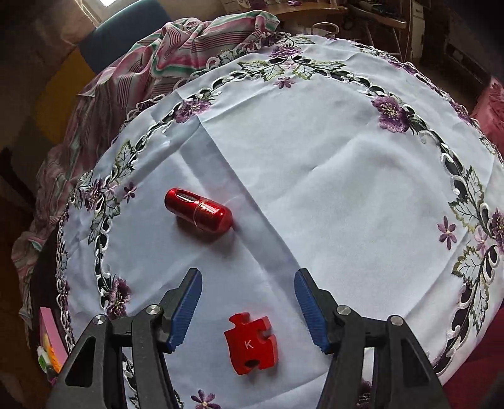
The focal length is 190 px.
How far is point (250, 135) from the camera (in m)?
0.20
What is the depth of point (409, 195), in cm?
12.5
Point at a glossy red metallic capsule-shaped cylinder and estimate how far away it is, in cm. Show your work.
Position in the image: (198, 211)
Opposite edges: (192, 224), (204, 197)
Span in pixels = √((204 - 192)² + (224 - 197)²) = 30 px
Real span ≈ 2.5 cm
Distance from the camera = focal length × real span / span in pixels = 190 × 2.5 / 30 = 15.8 cm
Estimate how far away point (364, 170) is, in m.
0.15
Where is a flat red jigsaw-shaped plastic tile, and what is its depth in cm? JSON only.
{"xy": [251, 343], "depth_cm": 11.3}
